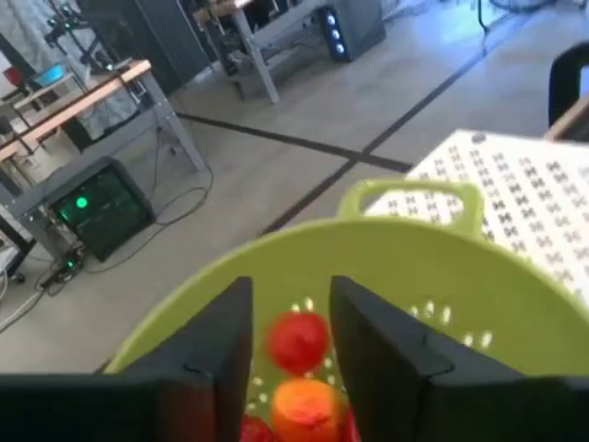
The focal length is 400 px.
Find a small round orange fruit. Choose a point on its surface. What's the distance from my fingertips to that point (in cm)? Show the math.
Where the fingertips would meet: at (298, 294), depth ≈ 11.0 cm
Small round orange fruit: at (306, 413), depth ≈ 13.2 cm
Forward = object depth - fingertip depth = 13.2 - 11.0 = 2.2 cm
Right of the fingertips ≈ 0.5 cm
Down from the fingertips ≈ 4.4 cm
Total distance = √(forward² + right² + down²) = √(2.2² + 0.5² + 4.4²) = 4.9 cm
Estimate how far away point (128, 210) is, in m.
2.80
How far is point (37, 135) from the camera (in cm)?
240.5
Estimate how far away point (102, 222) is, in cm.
274.3
